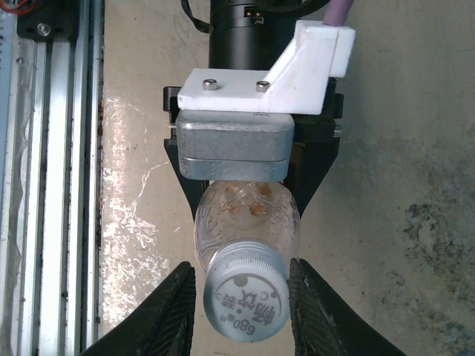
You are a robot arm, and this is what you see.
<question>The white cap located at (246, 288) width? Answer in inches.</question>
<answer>1.1 in</answer>
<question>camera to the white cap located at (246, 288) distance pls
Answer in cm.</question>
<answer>9.2 cm</answer>
